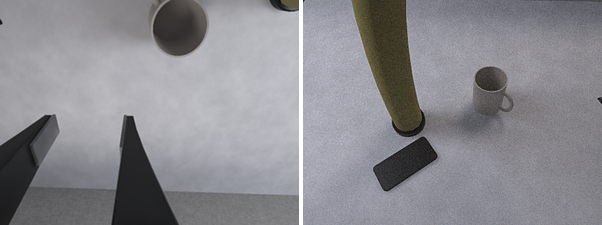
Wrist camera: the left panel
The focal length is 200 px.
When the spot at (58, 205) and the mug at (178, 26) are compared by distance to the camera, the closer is the mug at (178, 26).
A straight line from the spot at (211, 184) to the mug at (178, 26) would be 49 cm long.
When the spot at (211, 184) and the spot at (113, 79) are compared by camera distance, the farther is the spot at (211, 184).
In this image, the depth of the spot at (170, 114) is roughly 49 cm.
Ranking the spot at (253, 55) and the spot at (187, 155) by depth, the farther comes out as the spot at (187, 155).
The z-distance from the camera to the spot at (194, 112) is 49 cm.
